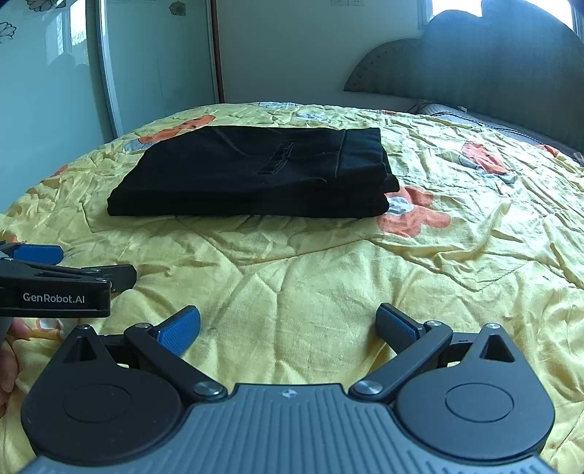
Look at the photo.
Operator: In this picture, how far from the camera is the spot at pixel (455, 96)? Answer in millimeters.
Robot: 1024
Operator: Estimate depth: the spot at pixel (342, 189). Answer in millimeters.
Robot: 214
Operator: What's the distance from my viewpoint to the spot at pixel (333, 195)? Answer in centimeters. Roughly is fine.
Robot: 22
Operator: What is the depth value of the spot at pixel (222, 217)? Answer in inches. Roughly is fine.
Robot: 9
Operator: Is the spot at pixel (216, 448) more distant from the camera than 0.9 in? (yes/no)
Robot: Yes.
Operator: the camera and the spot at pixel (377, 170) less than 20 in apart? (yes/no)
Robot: Yes.
